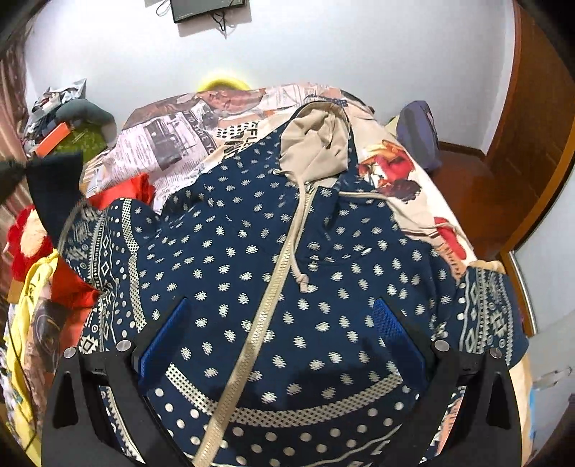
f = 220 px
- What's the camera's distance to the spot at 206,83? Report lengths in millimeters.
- Approximately 1019 mm.
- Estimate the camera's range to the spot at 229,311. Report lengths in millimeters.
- Somewhere near 201 mm.
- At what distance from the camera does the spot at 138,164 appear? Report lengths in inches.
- Close to 15.6 in.
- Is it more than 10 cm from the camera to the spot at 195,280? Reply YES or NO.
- YES
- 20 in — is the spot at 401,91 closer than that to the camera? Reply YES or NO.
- NO
